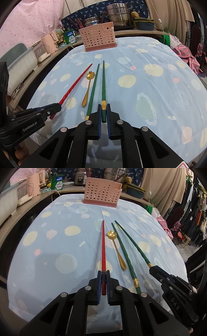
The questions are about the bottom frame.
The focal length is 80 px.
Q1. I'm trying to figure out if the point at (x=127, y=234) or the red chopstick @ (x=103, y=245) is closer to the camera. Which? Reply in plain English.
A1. Of the two, the point at (x=127, y=234) and the red chopstick @ (x=103, y=245), the one nearest the camera is the red chopstick @ (x=103, y=245).

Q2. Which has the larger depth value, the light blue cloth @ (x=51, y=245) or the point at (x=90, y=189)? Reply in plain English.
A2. When the light blue cloth @ (x=51, y=245) and the point at (x=90, y=189) are compared by camera distance, the farther is the point at (x=90, y=189).

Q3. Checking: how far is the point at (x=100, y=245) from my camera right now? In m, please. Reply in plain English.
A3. In camera coordinates, the point at (x=100, y=245) has a depth of 0.195 meters.

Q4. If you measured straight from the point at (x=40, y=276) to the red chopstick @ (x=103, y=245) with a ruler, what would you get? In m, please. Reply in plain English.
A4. A string stretched from the point at (x=40, y=276) to the red chopstick @ (x=103, y=245) would measure 0.154 meters.

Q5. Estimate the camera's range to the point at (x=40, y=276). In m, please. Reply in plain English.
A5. Relative to the camera, the point at (x=40, y=276) sits at a depth of 0.119 meters.

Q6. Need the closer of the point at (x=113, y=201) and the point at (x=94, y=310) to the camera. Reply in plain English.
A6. Between the point at (x=113, y=201) and the point at (x=94, y=310), the one more in the foreground is the point at (x=94, y=310).

